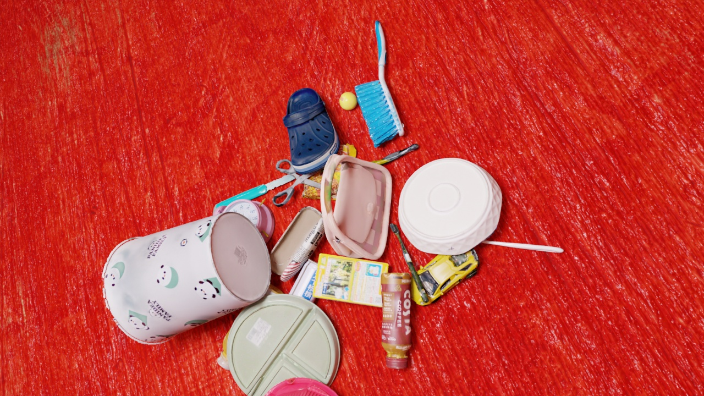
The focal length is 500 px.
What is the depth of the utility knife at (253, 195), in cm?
116.7
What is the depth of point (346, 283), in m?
0.980
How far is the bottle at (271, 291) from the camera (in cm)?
104.7
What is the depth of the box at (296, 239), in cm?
105.2
